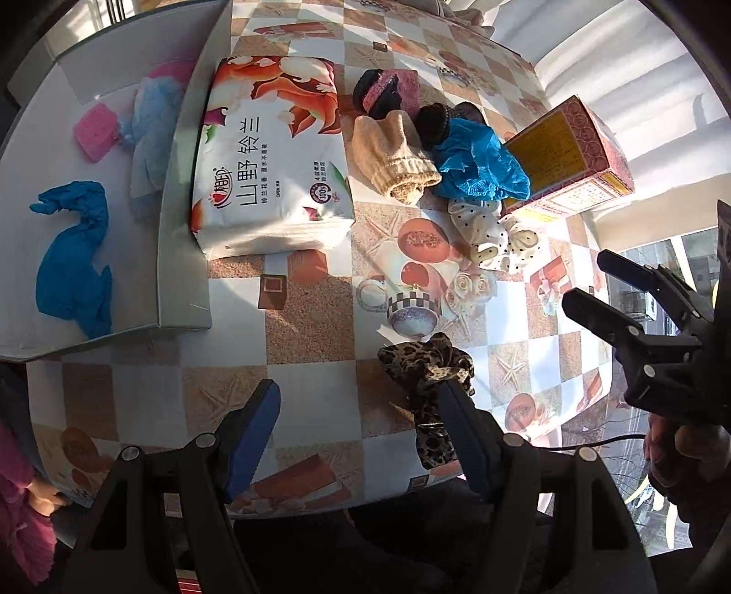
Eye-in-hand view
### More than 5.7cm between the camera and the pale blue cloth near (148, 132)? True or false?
true

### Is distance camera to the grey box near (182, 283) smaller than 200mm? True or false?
true

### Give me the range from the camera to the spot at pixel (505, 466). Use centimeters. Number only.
6.4

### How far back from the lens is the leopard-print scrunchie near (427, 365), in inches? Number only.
6.4

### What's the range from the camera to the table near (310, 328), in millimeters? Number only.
202

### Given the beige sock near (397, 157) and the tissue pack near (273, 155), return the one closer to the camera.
tissue pack

